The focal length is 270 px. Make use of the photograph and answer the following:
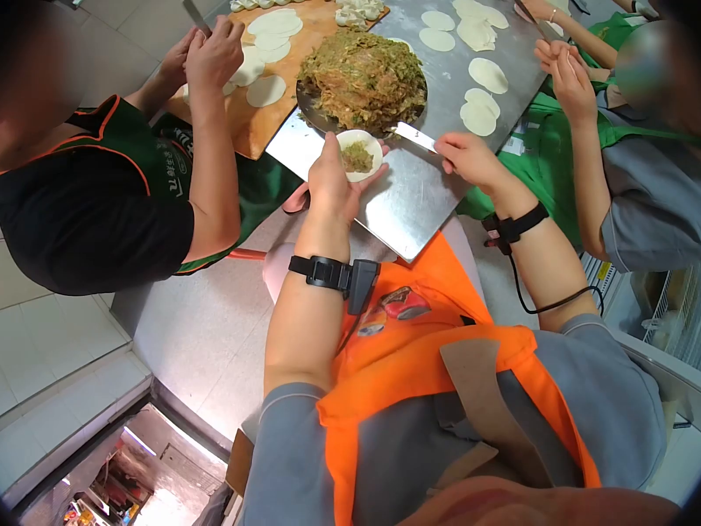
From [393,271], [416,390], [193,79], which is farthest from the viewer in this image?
[393,271]

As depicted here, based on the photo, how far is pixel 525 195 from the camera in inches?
12.16

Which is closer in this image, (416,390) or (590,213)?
(416,390)

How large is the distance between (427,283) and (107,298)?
1.823 m

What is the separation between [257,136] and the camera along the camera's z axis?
1.433ft

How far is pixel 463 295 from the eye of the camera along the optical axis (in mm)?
502

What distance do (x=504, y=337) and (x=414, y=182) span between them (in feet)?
1.001

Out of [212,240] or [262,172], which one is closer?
[212,240]

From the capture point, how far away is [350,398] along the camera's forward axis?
244mm

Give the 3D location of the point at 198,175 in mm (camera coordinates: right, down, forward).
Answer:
(-225, -133, 341)

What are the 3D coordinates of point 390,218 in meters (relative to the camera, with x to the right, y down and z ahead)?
(0.070, -0.077, 0.463)

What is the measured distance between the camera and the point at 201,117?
0.315m

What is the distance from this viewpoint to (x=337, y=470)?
0.168 m

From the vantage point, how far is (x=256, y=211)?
53.4cm

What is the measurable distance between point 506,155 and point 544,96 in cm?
25.6

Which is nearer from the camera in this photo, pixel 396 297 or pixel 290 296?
pixel 290 296

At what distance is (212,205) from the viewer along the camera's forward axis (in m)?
0.355

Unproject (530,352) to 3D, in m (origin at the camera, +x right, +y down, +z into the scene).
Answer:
(0.176, 0.085, 0.210)

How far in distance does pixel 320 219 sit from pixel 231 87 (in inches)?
14.88

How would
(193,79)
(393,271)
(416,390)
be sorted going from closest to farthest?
(416,390)
(193,79)
(393,271)

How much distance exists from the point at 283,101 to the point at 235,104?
10.2cm

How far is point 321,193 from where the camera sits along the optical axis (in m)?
0.323

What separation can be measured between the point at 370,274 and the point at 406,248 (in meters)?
0.168
